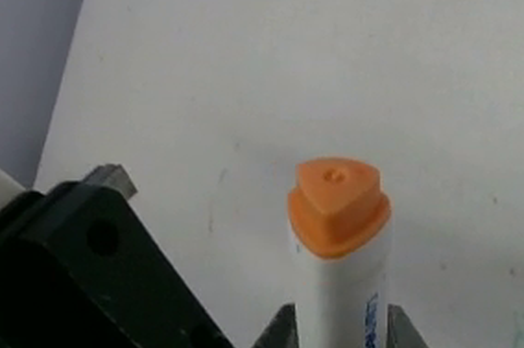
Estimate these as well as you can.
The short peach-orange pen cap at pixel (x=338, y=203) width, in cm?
around 1.3 cm

